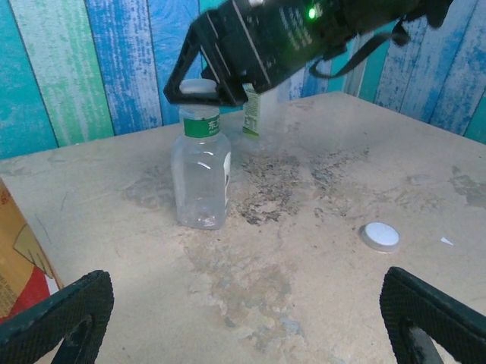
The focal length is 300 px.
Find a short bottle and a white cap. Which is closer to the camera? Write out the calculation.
Short bottle: at (201, 149), depth: about 29.4 cm
White cap: at (380, 236), depth: about 33.4 cm
Comparison: 29.4 < 33.4
Closer to the camera: short bottle
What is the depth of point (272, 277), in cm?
29.5
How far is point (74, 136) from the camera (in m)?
0.519
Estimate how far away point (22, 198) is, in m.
0.381
